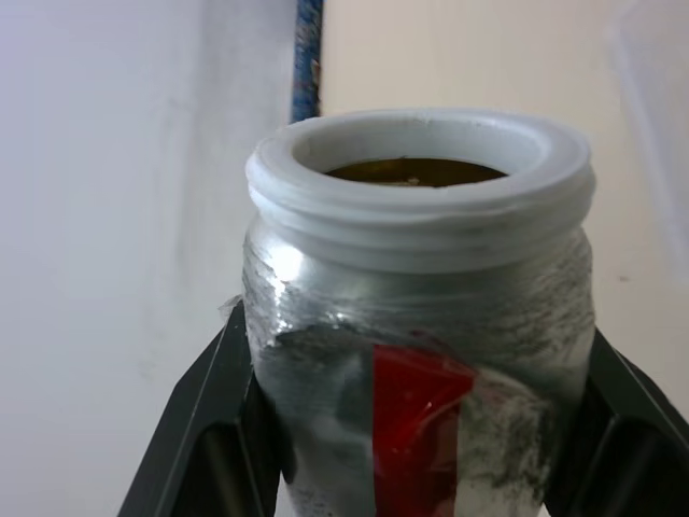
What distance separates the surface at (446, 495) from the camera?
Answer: ~2.4 inches
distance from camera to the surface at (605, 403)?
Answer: ~2.4 inches
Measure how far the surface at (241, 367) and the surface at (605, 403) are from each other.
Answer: ~2.1 inches
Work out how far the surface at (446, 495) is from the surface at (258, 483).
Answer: ~1.1 inches
